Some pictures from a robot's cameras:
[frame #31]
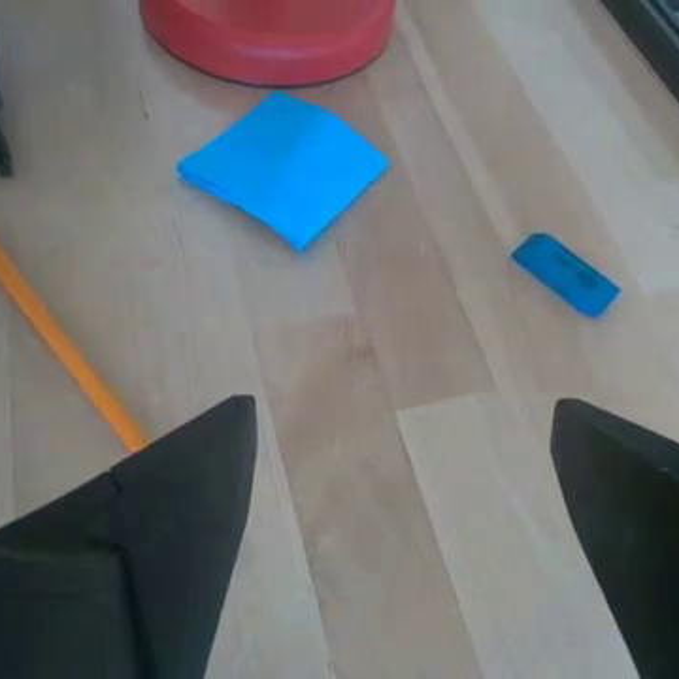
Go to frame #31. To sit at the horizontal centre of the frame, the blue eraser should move left.
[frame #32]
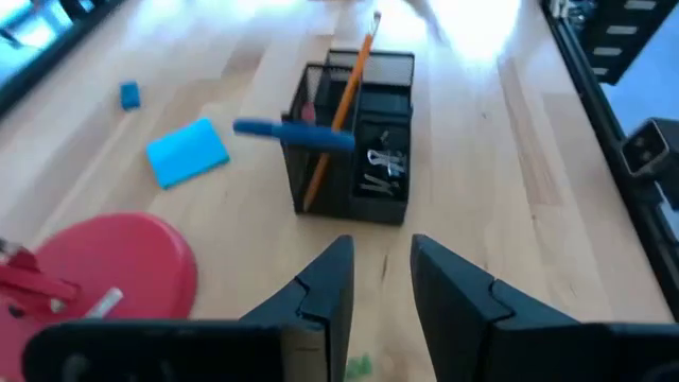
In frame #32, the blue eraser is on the left.
